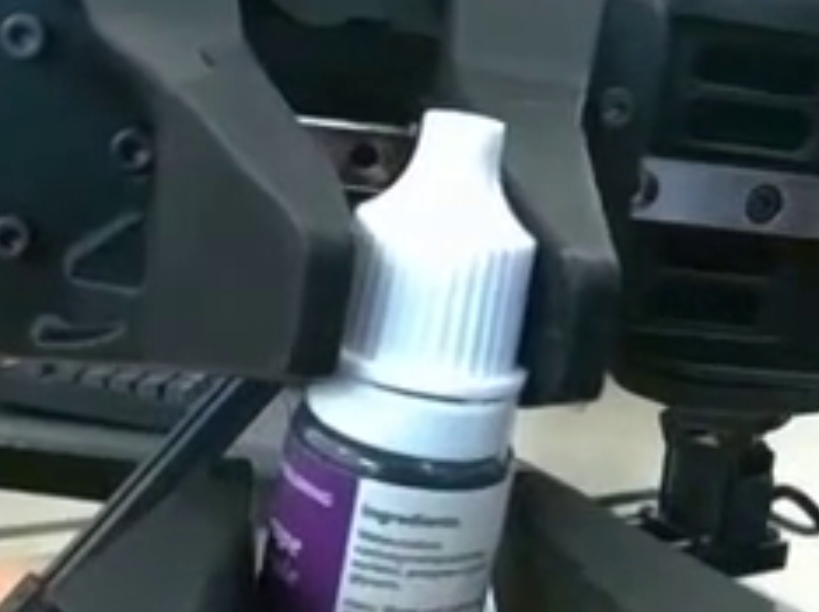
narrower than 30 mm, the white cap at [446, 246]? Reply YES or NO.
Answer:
YES
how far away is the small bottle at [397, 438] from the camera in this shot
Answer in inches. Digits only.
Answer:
3.3
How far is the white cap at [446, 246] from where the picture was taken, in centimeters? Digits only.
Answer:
8.2
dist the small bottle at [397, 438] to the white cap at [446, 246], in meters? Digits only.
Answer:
0.014
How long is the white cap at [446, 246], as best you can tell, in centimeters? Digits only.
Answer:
2.2
